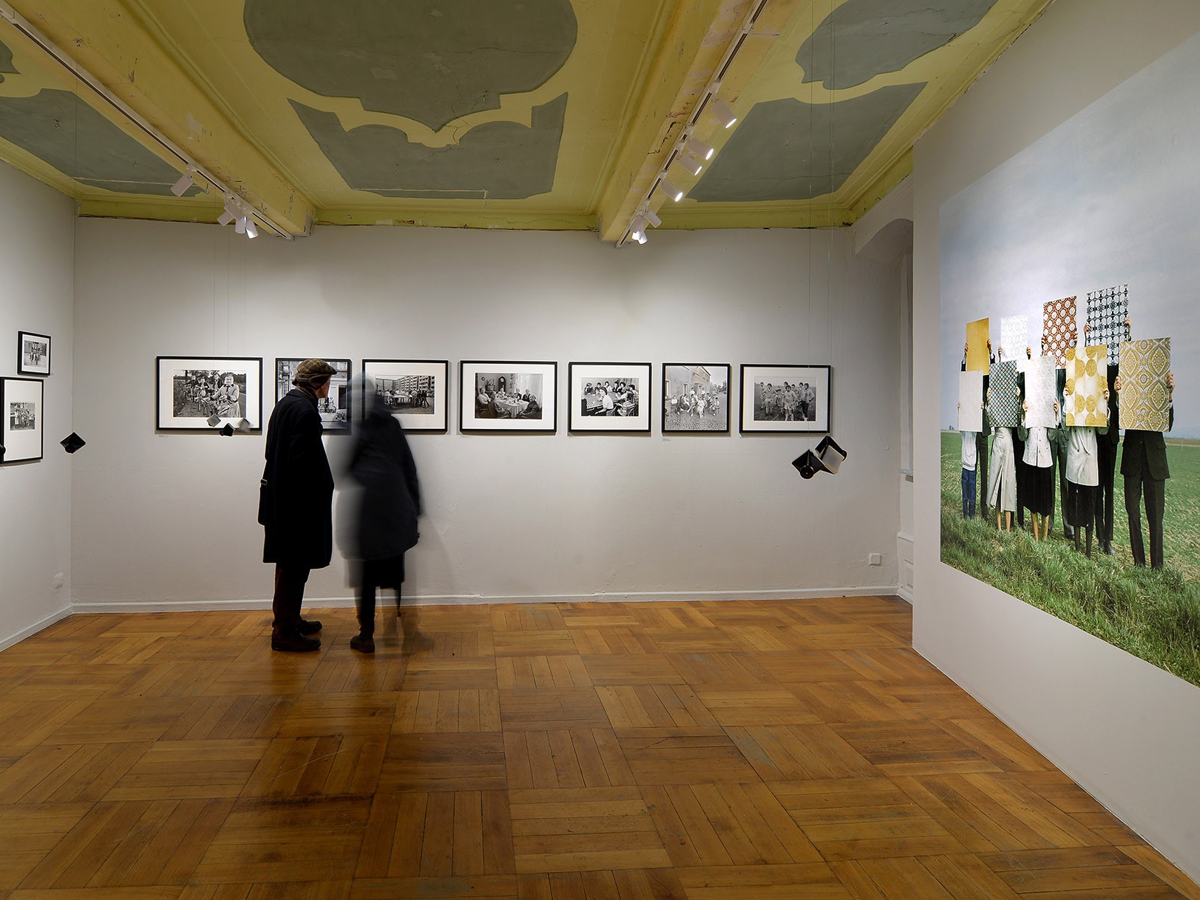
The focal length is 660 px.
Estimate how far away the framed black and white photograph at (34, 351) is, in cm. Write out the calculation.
Edge pixels: (34, 333), (34, 375)
Actual size ≈ 31.5 cm
Apparent size = 375 - 333 = 42 px
Distance from the camera = focal length × actual size / apparent size = 660 × 31.5 / 42 = 495.0 cm
